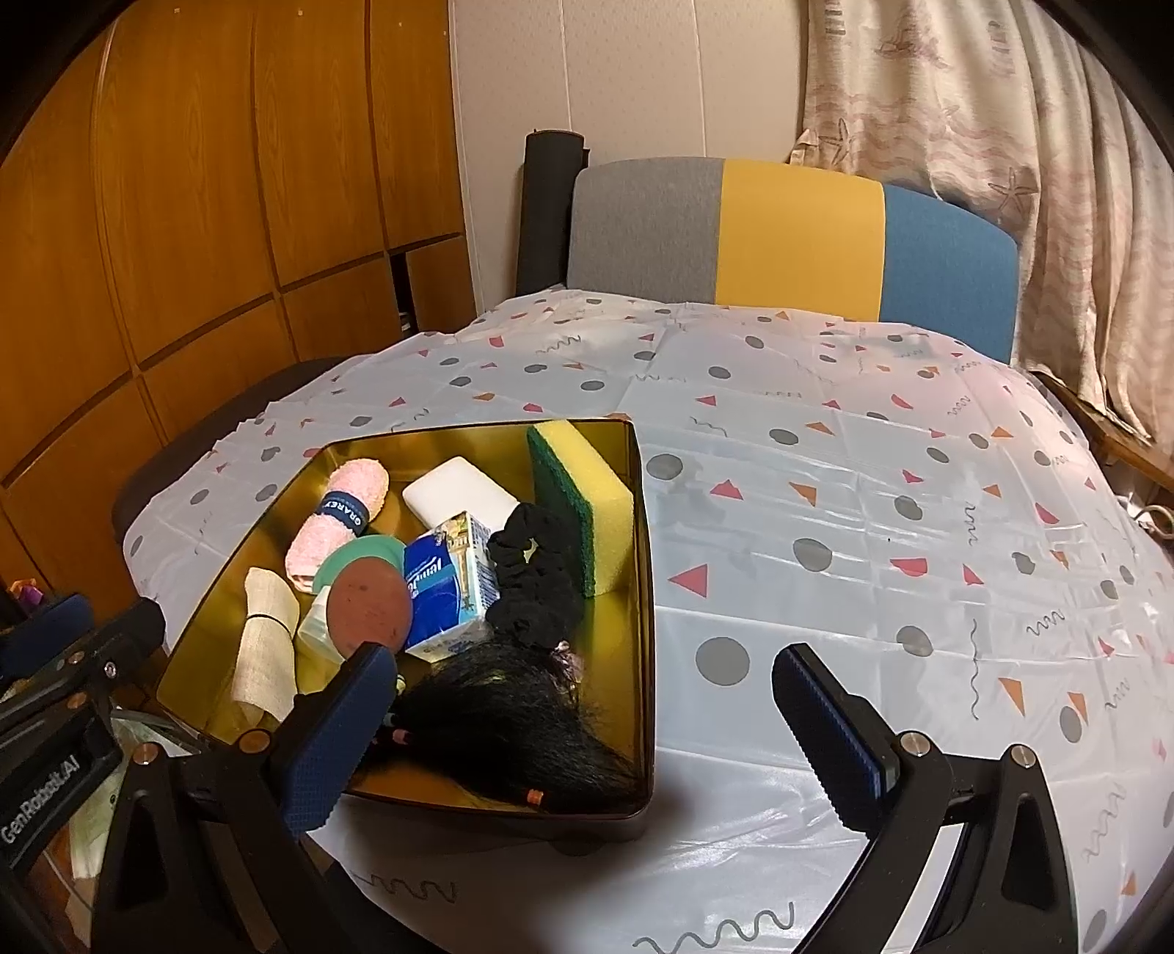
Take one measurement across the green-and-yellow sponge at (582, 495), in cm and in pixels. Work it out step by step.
True span ≈ 11.1 cm
Edges: (545, 422), (624, 576)
Apparent span = √((624 - 545)² + (576 - 422)²) = 173 px
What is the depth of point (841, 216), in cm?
69.8
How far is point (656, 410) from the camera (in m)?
0.46
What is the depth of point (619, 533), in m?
0.24
